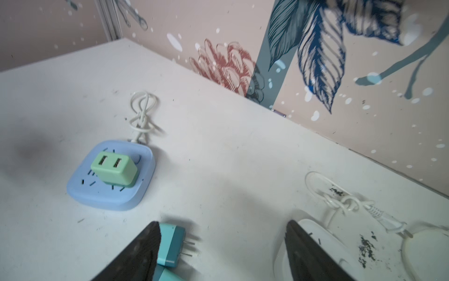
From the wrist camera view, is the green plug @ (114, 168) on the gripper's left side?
Yes
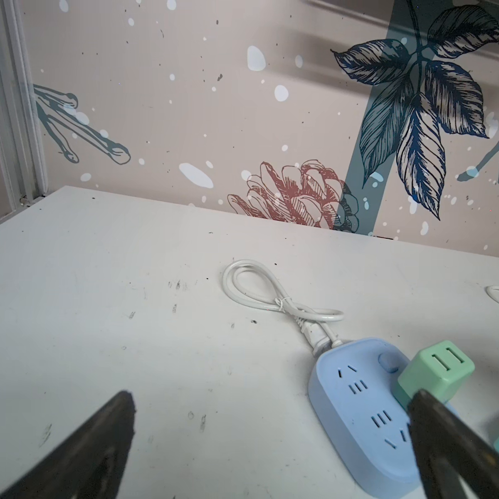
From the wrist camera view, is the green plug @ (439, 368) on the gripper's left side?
No
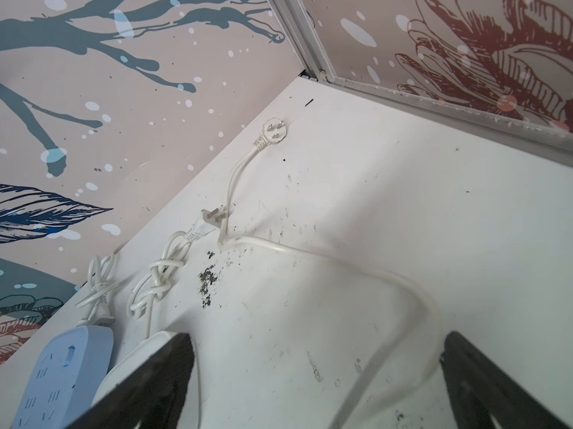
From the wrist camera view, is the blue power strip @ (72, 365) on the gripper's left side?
Yes
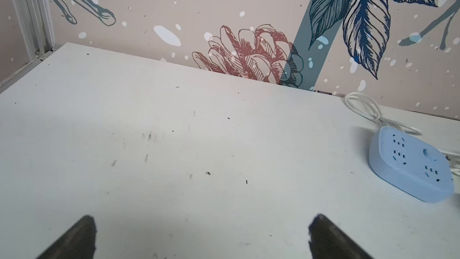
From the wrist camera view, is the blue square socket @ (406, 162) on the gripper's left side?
No
